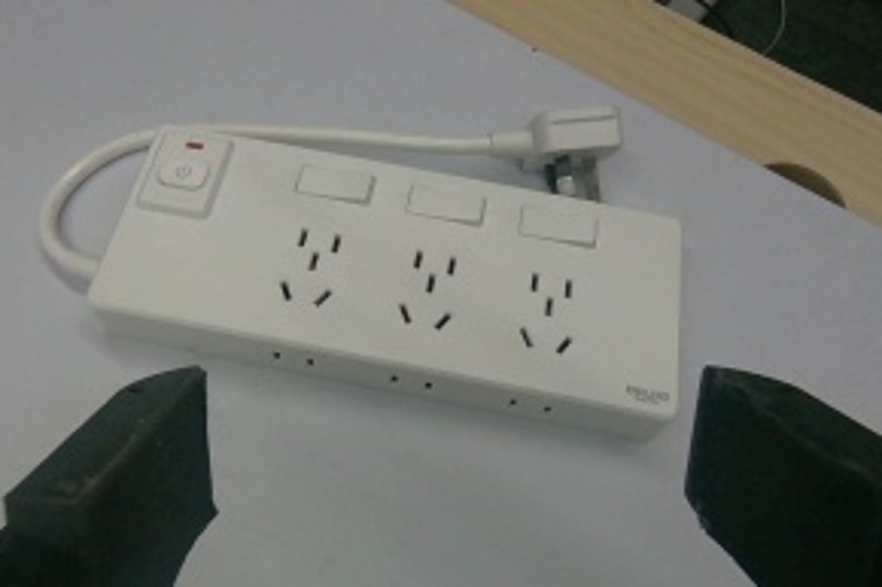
In camera coordinates, the power strip at x=378, y=275 has a depth of 0.243 meters.
The overall length of the power strip at x=378, y=275 works out to 0.209 meters.
